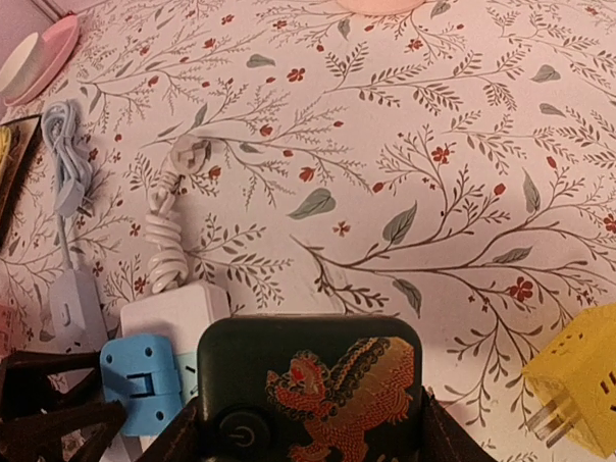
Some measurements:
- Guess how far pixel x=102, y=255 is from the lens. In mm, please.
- Somewhere near 278 mm.
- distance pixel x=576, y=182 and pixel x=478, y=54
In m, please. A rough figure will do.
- Roughly 0.13 m.
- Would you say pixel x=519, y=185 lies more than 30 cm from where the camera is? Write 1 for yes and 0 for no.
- 0
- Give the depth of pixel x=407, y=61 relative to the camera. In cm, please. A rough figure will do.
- Somewhere near 26 cm.
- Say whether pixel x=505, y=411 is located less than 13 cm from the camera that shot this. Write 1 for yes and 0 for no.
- 0
